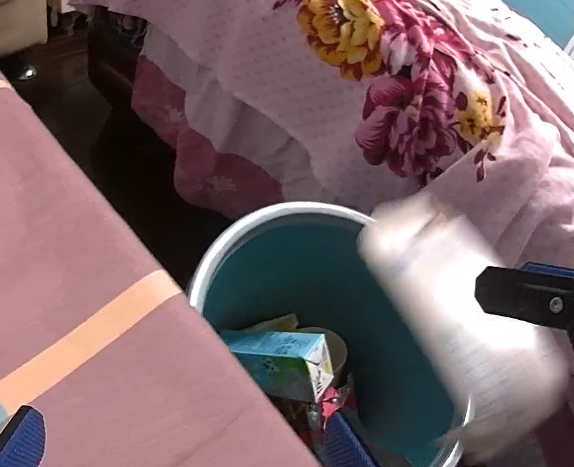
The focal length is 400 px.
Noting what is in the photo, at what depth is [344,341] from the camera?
421 millimetres

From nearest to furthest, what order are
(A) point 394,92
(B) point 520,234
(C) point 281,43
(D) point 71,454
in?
(D) point 71,454 < (B) point 520,234 < (A) point 394,92 < (C) point 281,43

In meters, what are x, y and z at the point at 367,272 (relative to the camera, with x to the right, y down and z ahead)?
(0.073, 0.033, 0.361)

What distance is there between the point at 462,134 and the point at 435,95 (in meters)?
0.040

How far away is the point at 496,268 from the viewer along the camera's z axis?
5.87 inches

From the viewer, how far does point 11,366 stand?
5.07 inches

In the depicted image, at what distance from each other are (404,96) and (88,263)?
0.985 feet

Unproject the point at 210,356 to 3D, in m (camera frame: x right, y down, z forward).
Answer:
(-0.033, 0.053, 0.167)

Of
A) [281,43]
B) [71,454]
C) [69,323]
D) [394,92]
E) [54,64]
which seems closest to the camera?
[71,454]

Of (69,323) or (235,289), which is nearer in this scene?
(69,323)

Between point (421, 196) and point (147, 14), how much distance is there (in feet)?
1.466

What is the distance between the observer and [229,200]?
598 mm

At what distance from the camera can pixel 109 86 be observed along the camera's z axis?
0.798 m

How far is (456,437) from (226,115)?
427 millimetres

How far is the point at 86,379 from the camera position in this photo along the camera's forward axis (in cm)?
13.9

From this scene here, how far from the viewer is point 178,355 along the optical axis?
162 mm

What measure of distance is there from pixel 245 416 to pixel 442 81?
32.5 cm

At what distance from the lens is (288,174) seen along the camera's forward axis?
501mm

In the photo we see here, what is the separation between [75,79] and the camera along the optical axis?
1047 mm

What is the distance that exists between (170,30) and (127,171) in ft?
1.534

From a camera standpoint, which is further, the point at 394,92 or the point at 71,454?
the point at 394,92

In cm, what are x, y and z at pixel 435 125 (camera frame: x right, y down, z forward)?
(13.8, -10.0, 34.2)

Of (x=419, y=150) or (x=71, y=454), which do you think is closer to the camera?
(x=71, y=454)
